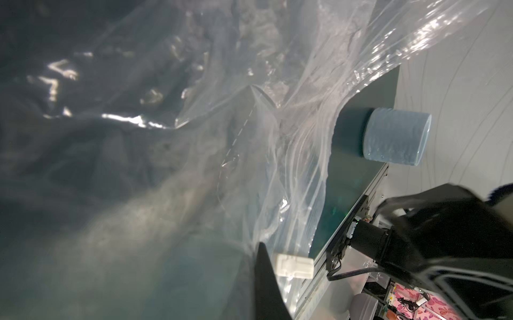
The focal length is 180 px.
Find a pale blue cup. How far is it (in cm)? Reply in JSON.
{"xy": [397, 136], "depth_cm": 32.4}
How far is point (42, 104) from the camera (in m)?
0.06
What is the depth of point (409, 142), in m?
0.31
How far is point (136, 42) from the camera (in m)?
0.07
